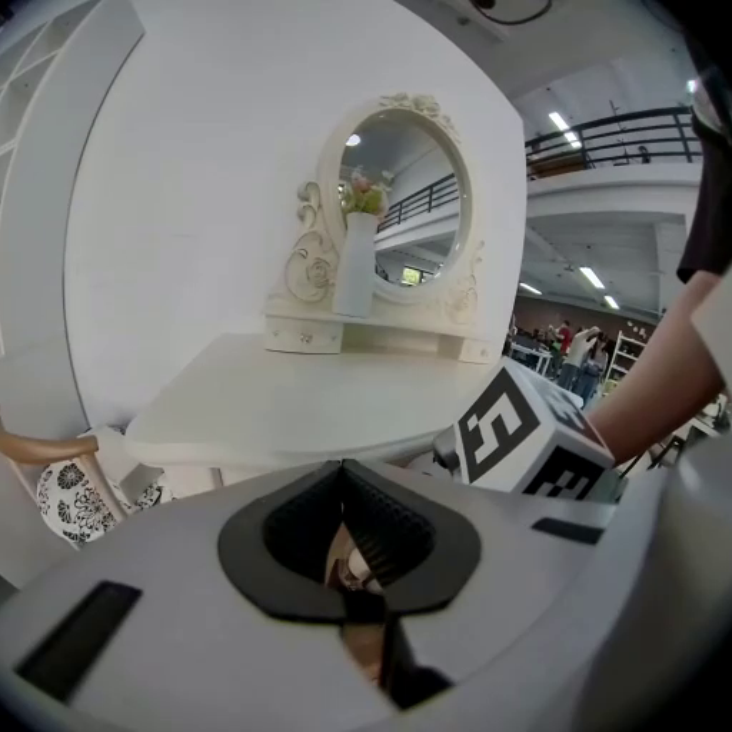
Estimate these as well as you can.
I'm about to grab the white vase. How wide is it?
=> 3.1 in or so.
